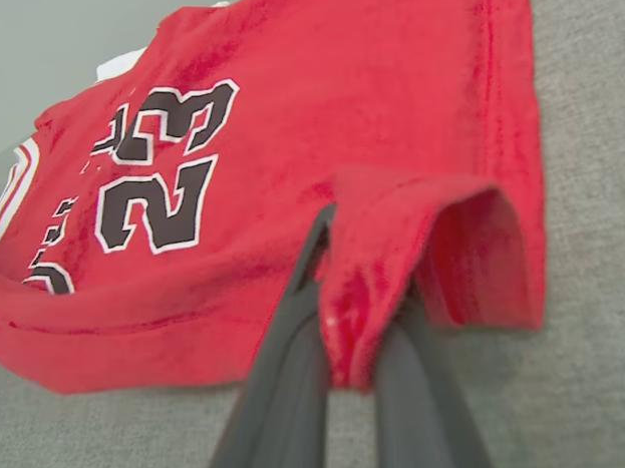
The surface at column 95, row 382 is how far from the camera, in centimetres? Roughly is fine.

18 cm

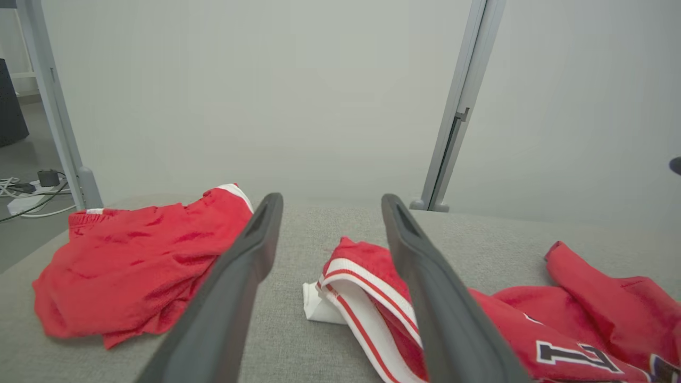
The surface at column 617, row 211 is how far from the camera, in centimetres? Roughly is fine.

72 cm

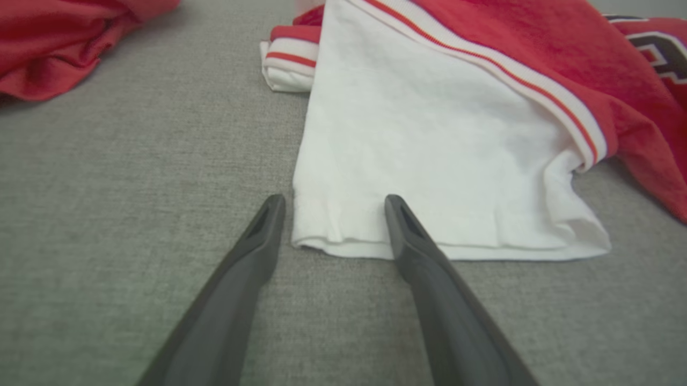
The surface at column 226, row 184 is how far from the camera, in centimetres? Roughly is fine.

11 cm

